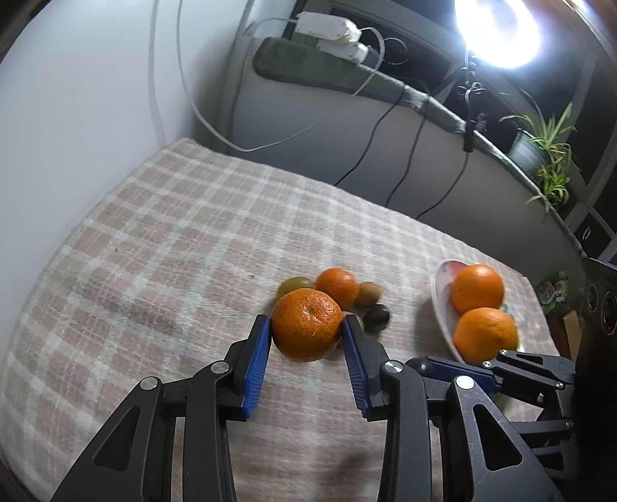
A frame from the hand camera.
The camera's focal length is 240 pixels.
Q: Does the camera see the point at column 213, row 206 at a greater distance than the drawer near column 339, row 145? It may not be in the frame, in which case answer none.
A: none
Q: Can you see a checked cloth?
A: Yes.
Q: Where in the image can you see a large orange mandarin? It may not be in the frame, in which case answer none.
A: column 306, row 325
